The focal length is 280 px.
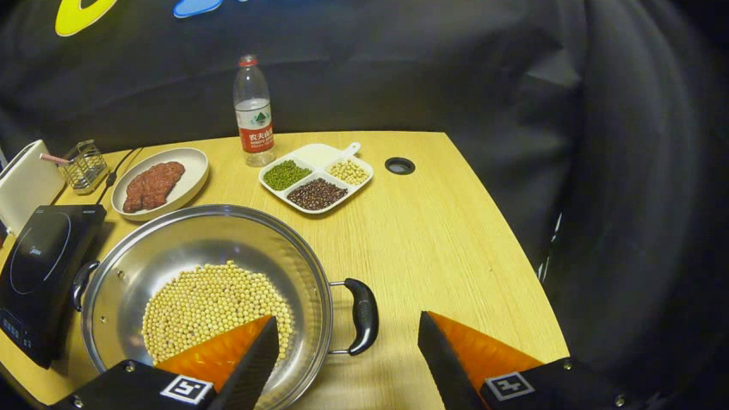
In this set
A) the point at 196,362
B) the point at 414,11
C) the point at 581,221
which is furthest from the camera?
the point at 581,221

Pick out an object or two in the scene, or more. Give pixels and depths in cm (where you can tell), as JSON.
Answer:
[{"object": "black induction cooktop", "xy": [42, 270]}, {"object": "steel pot", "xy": [206, 235], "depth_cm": 27.6}, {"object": "water bottle", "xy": [252, 112]}]

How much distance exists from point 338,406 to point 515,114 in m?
0.668

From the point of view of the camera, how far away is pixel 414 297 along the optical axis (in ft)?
0.911

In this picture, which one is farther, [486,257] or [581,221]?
[581,221]

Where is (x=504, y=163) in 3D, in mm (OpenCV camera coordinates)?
(339, -113, 598)

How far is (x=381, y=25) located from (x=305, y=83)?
201 millimetres

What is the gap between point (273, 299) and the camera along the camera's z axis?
0.818 feet

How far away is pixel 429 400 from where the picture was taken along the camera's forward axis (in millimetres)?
184

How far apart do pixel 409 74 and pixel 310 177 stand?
31.4 cm

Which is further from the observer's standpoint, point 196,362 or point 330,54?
point 330,54

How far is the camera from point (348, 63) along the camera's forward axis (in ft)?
1.545

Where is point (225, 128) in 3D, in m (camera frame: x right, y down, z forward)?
(-0.311, -0.197, 0.543)

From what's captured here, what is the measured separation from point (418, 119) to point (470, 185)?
222mm

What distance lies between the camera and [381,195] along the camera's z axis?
0.413 m

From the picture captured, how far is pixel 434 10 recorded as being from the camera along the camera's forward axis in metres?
0.390

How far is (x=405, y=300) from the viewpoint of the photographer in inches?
10.81

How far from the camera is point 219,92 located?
18.79 inches
